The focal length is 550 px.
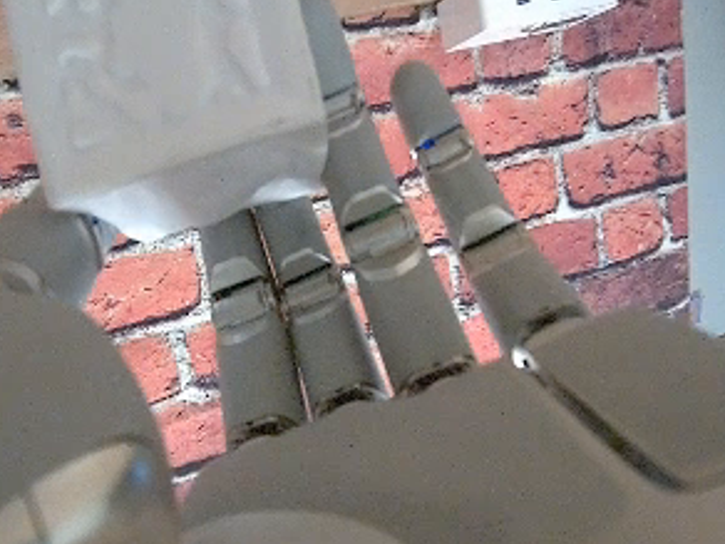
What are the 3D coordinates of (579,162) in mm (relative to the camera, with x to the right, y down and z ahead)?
(232, -110, 646)

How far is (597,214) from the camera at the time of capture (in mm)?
663

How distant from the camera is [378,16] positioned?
21.26 inches

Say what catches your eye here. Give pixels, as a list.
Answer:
- white box (167, 28)

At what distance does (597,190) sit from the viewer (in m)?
0.66

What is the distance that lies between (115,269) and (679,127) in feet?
2.10

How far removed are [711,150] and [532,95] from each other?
3.469 ft

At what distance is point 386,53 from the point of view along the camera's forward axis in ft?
1.79

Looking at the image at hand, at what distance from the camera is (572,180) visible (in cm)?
64.5

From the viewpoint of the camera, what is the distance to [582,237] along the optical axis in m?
0.66

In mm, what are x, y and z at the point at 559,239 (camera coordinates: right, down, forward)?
(211, -33, 646)

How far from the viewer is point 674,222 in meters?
0.71

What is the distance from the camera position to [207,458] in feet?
1.70

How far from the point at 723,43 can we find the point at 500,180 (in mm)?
1146
